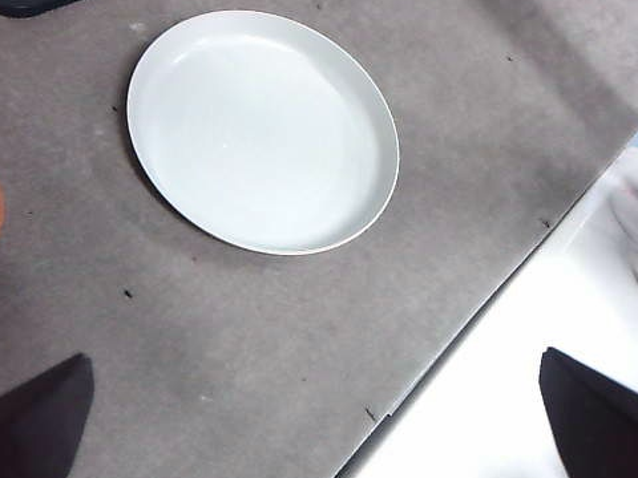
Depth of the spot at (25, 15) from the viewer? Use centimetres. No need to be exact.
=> 38 cm.
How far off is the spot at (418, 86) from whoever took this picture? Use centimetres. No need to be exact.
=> 49 cm.
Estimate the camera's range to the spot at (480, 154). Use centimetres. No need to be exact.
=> 49 cm.
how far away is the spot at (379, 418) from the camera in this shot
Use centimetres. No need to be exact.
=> 37 cm.
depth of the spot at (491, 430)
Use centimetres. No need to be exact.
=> 40 cm.
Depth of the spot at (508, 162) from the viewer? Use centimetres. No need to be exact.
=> 49 cm.
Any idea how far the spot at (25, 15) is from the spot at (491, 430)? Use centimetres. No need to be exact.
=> 40 cm.
